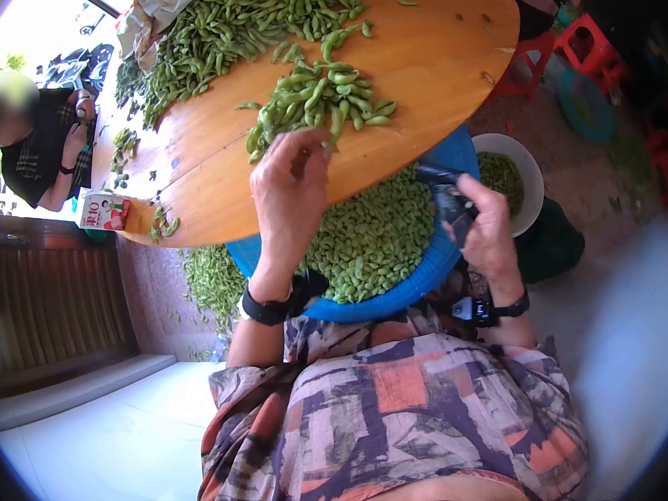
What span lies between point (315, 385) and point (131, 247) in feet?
5.438

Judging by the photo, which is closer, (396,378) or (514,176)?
(396,378)

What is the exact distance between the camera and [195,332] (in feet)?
3.787

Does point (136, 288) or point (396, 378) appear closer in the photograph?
point (396, 378)

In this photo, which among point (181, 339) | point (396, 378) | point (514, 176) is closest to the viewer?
point (396, 378)

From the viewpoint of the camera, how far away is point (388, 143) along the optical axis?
0.270 m

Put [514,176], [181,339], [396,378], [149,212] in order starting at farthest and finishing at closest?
1. [181,339]
2. [514,176]
3. [149,212]
4. [396,378]

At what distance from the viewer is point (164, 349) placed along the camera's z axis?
1219mm

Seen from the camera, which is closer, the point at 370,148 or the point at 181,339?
the point at 370,148

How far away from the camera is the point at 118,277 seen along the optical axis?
1.221m

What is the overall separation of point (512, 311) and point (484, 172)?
62.3cm

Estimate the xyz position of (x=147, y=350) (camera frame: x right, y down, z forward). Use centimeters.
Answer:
(-120.1, 67.3, 124.2)

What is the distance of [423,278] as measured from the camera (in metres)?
0.339

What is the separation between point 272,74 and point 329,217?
0.806 ft

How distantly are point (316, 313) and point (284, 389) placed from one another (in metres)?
0.141

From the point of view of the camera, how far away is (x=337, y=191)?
0.281 meters

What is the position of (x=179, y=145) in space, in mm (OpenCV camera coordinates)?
(-246, -165, 328)

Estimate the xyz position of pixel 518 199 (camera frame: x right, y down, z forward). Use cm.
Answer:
(59.9, -15.4, 66.0)

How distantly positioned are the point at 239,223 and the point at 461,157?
0.326 meters

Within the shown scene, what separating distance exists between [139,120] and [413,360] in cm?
64.0

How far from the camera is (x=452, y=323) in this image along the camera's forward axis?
1.102 feet

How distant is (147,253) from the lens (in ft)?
4.036

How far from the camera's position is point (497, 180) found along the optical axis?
2.200 feet
